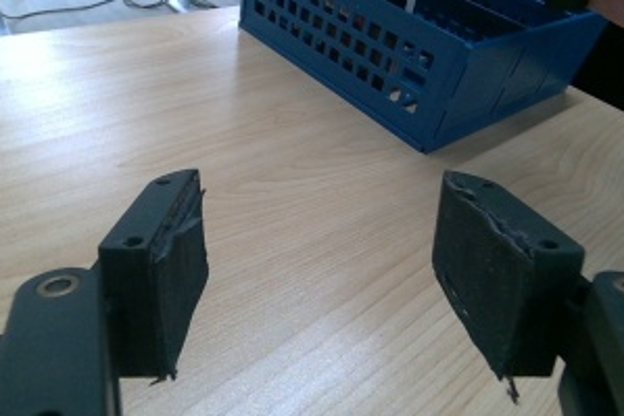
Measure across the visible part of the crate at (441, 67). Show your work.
Actual size: about 29.4 cm
Opposite edges: (286, 56), (585, 56)
Size in pixels = 585 - 286 = 299 px
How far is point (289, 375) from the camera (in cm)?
20.6
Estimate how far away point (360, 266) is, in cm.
26.0
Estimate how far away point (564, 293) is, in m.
0.075
